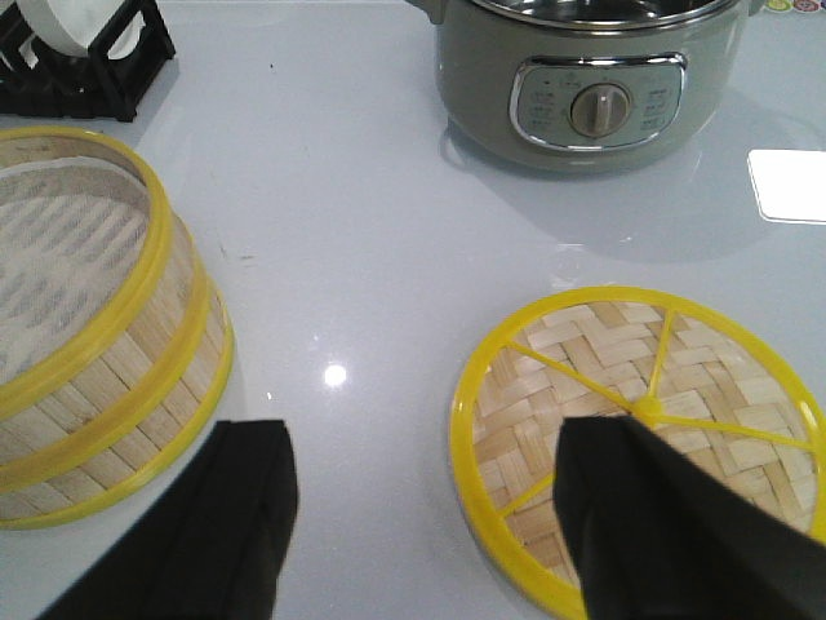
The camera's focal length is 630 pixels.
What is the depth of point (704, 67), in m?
0.455
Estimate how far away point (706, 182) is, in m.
0.522
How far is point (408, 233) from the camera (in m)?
0.510
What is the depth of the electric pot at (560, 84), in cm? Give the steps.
Real size ~ 21.9 cm
Opposite edges: (439, 85), (724, 85)
Apparent size = 724 - 439 = 285 px
Depth = focal length * real size / apparent size = 630 * 21.9 / 285 = 48.4 cm
